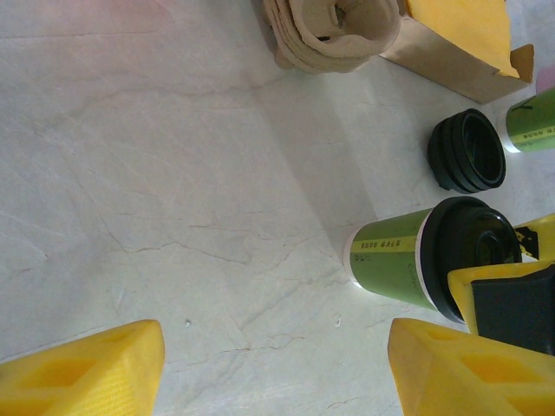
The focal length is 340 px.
In this picture, how far from the camera is pixel (515, 379) (m)? No need to be exact. Answer: Approximately 0.07 m.
Checking: how far is pixel (396, 334) from my camera right now (m)? No need to be exact. Answer: Approximately 0.09 m.
Which is nearer to the camera, would you say: pixel (391, 375) or pixel (90, 211)? Answer: Pixel (90, 211).
Depth estimate for pixel (290, 253), please. Answer in m. No need to be exact. Answer: Approximately 0.30 m.
Would you say pixel (368, 276) or pixel (104, 154) is farther from the camera? Answer: Pixel (368, 276).
